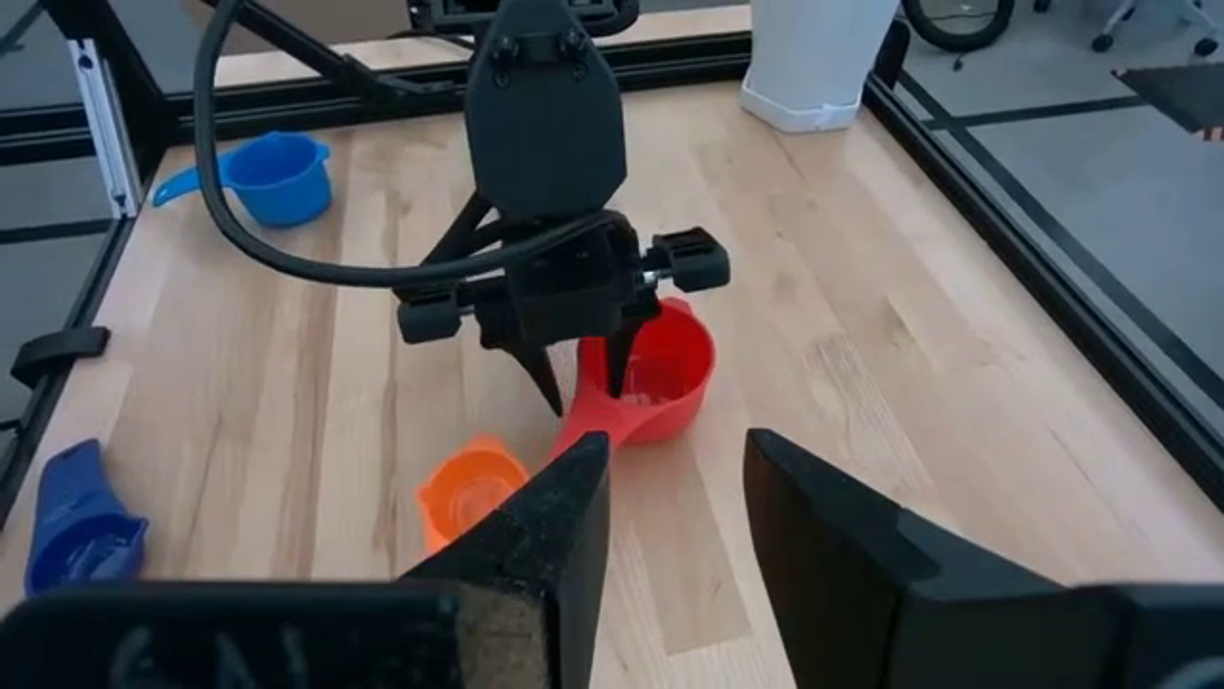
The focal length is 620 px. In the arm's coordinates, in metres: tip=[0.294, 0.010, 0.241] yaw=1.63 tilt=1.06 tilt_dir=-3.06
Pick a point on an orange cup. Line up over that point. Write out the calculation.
Orange cup: pixel (479, 477)
Spot straight below the gripper: below the picture
Error right in the picture: about -0.098 m
Error up in the picture: about 0.120 m
Picture right, in the arm's axes = (cos(yaw), sin(yaw)) = (cos(1.63), sin(1.63)) = (-0.059, 0.998)
Picture up, in the arm's axes = (-sin(yaw), cos(yaw)) = (-0.998, -0.059)
Move = error right * picture right + error up * picture up = -0.098 * (-0.059, 0.998) + 0.120 * (-0.998, -0.059) = (-0.114, -0.105) m
Target = tip + move = (0.294, 0.010) + (-0.114, -0.105) = (0.180, -0.095) m
Length of the move = sqrt((-0.114)^2 + (-0.105)^2) = 0.155 m
Lined up to begin with (within 0.02 m)? 0.155 >= 0.02, so no
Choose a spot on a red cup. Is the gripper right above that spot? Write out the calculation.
Red cup: pixel (647, 418)
Spot straight below the gripper: below the picture
Error right in the picture: about 0.001 m
Error up in the picture: about 0.138 m
Picture right, in the arm's axes = (cos(yaw), sin(yaw)) = (cos(1.63), sin(1.63)) = (-0.059, 0.998)
Picture up, in the arm's axes = (-sin(yaw), cos(yaw)) = (-0.998, -0.059)
Move = error right * picture right + error up * picture up = 0.001 * (-0.059, 0.998) + 0.138 * (-0.998, -0.059) = (-0.138, -0.007) m
Target = tip + move = (0.294, 0.010) + (-0.138, -0.007) = (0.156, 0.003) m
Length of the move = sqrt((-0.138)^2 + (-0.007)^2) = 0.138 m
Lined up (within 0.02 m)? 0.138 >= 0.02, so no
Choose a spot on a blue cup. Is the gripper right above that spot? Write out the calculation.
Blue cup: pixel (87, 546)
Spot straight below the gripper: below the picture
Error right in the picture: about -0.318 m
Error up in the picture: about 0.081 m
Picture right, in the arm's axes = (cos(yaw), sin(yaw)) = (cos(1.63), sin(1.63)) = (-0.059, 0.998)
Picture up, in the arm's axes = (-sin(yaw), cos(yaw)) = (-0.998, -0.059)
Move = error right * picture right + error up * picture up = -0.318 * (-0.059, 0.998) + 0.081 * (-0.998, -0.059) = (-0.062, -0.322) m
Target = tip + move = (0.294, 0.010) + (-0.062, -0.322) = (0.232, -0.312) m
Length of the move = sqrt((-0.062)^2 + (-0.322)^2) = 0.328 m
Lined up (within 0.02 m)? 0.328 >= 0.02, so no
